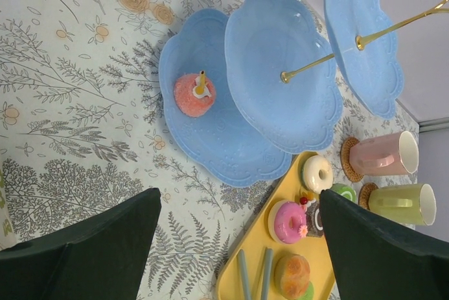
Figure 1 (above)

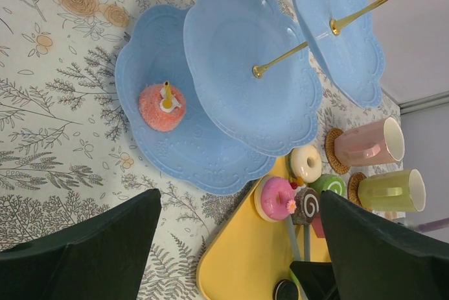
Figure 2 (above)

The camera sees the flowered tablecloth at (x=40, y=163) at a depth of 25.8 cm.
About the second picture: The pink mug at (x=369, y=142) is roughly 7.5 cm across.
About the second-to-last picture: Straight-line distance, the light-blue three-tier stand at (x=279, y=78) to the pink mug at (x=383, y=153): 29.1 cm.
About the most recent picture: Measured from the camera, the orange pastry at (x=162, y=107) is 29.7 cm away.
